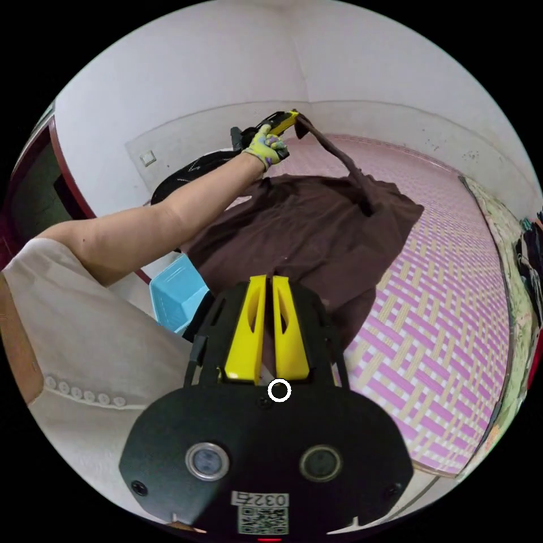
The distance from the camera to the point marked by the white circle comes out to 48 millimeters.
